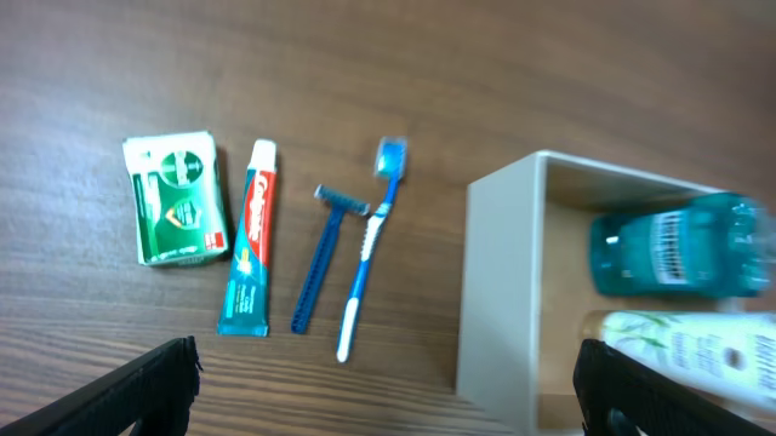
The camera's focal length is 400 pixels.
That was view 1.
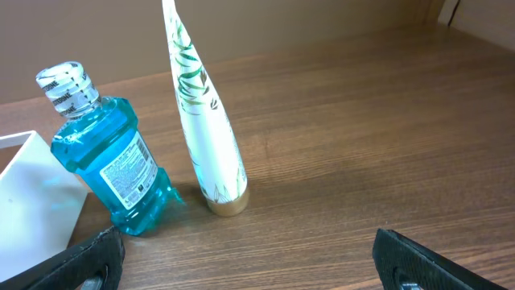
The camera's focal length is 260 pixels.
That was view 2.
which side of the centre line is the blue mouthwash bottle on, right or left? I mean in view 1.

right

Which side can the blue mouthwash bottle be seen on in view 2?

left

